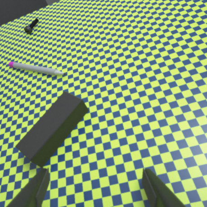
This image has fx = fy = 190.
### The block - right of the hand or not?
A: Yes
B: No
B

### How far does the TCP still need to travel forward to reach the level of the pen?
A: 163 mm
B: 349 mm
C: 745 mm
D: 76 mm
A

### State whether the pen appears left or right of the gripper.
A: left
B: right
A

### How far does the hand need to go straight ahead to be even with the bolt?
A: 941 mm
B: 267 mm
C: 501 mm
B

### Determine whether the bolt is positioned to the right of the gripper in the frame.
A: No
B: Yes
A

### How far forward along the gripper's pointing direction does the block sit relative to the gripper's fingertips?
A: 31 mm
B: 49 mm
B

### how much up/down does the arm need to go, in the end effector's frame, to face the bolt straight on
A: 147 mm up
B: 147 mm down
A

